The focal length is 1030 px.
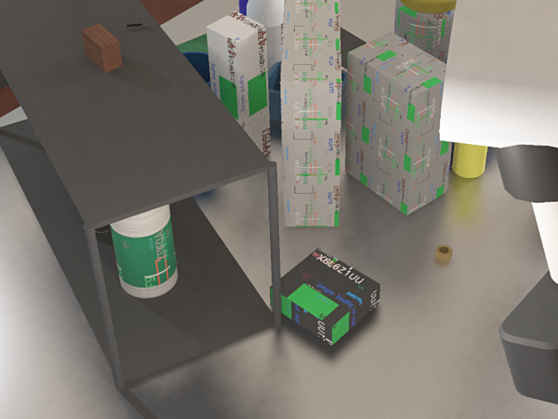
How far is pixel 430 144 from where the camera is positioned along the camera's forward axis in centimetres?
110.3

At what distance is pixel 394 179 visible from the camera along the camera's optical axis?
44.72 inches

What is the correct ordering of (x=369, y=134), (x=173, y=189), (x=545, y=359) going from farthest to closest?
(x=369, y=134) → (x=173, y=189) → (x=545, y=359)

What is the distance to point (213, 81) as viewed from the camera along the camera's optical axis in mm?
1155

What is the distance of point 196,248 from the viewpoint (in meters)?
1.109

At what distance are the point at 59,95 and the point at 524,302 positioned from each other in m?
0.508

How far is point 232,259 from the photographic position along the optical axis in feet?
3.591

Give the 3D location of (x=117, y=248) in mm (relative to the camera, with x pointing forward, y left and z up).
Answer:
(1025, 160, -39)

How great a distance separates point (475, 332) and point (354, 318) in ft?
0.392

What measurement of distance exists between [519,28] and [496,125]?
0.186ft

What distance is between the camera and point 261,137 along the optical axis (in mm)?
1197

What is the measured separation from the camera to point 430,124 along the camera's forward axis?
1.083 metres

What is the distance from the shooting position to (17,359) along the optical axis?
1.005 m

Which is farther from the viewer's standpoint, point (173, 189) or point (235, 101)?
point (235, 101)

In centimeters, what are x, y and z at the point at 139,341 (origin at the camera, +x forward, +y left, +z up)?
(101.2, 13.6, -12.9)

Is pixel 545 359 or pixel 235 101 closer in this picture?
pixel 545 359

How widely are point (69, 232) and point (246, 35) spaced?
0.289m
